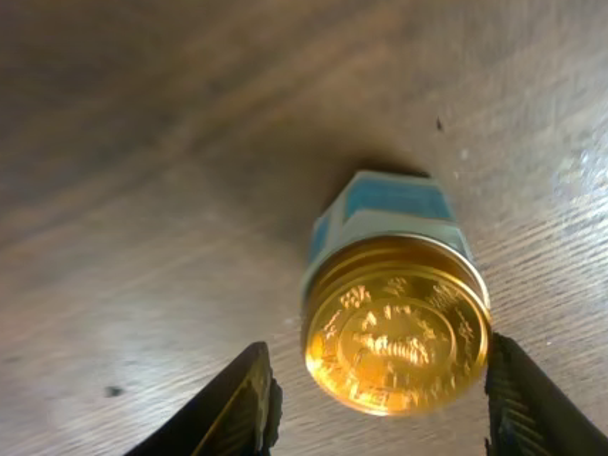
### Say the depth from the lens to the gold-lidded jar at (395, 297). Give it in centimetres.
8.4 centimetres.

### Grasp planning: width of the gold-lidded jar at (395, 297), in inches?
1.4 inches.

